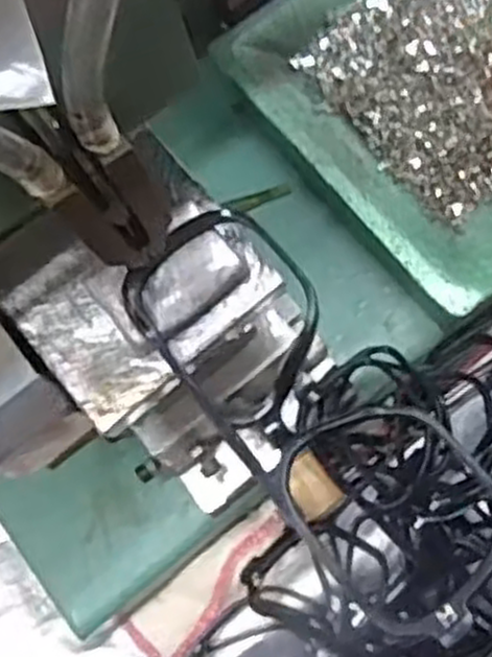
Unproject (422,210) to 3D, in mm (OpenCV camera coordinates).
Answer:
(88, -59, 396)

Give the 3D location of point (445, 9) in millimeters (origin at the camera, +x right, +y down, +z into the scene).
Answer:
(108, -173, 422)

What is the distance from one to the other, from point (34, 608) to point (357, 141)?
0.29 meters

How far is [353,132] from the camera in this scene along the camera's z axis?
16.28 inches

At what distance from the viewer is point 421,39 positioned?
0.41m

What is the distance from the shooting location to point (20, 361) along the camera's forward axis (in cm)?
26.4

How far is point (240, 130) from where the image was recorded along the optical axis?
449 millimetres

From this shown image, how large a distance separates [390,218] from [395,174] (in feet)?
0.09

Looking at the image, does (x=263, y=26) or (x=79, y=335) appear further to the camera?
(x=263, y=26)

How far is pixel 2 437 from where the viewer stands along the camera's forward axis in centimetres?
26.6

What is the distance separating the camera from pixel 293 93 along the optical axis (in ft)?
1.38

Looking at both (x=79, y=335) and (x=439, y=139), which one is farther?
(x=439, y=139)

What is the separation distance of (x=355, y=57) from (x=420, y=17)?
0.04 meters

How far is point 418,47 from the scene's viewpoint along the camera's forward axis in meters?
0.41

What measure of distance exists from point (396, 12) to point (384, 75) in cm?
4.1

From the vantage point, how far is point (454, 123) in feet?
1.32

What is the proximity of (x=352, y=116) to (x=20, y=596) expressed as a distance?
11.81 inches

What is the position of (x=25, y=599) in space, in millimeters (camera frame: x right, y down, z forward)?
(-110, 136, 442)

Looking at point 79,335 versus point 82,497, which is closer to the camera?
point 79,335

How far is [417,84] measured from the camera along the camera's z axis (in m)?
0.41

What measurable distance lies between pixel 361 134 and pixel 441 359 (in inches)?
4.86
